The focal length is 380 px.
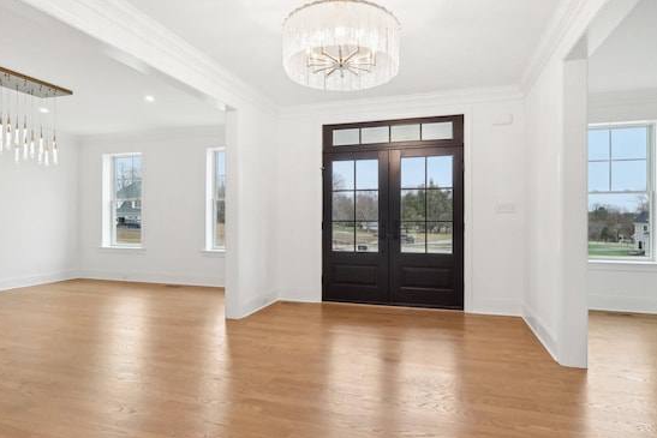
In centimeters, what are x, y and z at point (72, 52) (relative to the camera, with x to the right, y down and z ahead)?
(-251, -164, 376)

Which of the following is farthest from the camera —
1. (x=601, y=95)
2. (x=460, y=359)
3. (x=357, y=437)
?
(x=601, y=95)

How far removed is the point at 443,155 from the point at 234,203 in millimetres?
2827

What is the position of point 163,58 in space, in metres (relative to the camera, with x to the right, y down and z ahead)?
(-1.46, -1.43, 3.37)

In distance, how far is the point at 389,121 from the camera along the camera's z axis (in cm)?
524

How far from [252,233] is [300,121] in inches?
73.2

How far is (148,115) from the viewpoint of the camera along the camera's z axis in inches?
243

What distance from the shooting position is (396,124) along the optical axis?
206 inches

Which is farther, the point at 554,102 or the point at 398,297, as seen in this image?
the point at 398,297

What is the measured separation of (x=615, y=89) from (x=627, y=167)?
1047 mm

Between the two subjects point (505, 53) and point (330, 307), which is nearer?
point (505, 53)

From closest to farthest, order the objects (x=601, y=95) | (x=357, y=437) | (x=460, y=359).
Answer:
(x=357, y=437)
(x=460, y=359)
(x=601, y=95)

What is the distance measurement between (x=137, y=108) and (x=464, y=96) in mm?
4754

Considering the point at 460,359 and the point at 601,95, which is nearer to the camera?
the point at 460,359

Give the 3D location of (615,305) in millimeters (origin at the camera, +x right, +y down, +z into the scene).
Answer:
(3823, 1151, 4897)

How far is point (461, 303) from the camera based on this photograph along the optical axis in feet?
16.3

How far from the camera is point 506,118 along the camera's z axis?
15.4 ft

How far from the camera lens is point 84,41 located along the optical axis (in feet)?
9.12

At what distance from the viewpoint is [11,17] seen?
10.2ft

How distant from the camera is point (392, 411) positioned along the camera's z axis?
2427 millimetres

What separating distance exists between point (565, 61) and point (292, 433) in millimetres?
3483

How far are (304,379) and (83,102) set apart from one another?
5.12 metres

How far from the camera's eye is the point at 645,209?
4.88 m
